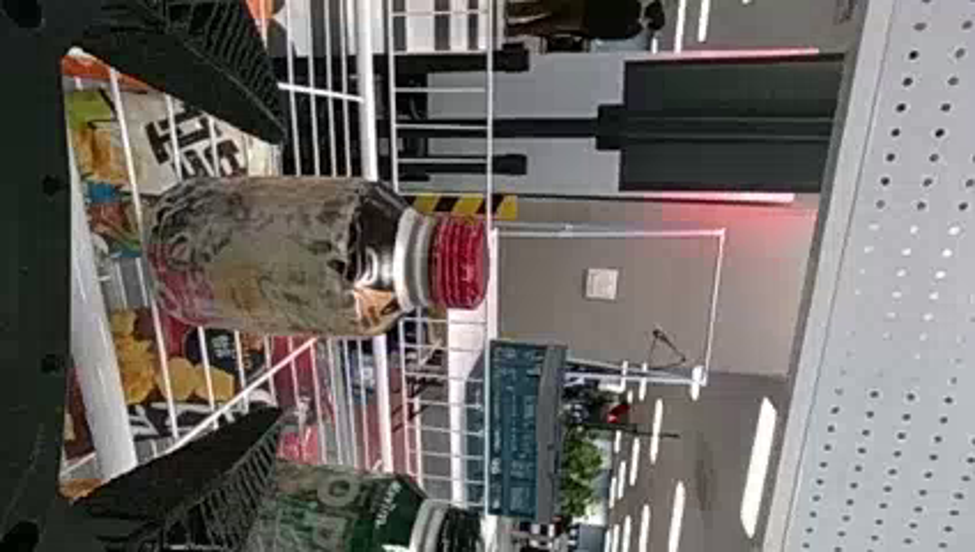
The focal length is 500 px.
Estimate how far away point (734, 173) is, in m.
1.255
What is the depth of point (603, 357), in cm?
213.3
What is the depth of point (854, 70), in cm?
32.2
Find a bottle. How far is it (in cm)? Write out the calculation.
Location: (288, 256)
Endpoints: (148, 256), (484, 256)
Apparent size = 484 - 148 = 336 px
Physical size: about 12.9 cm
Distance from the camera = focal length * physical size / apparent size = 500 * 12.9 / 336 = 19.2 cm
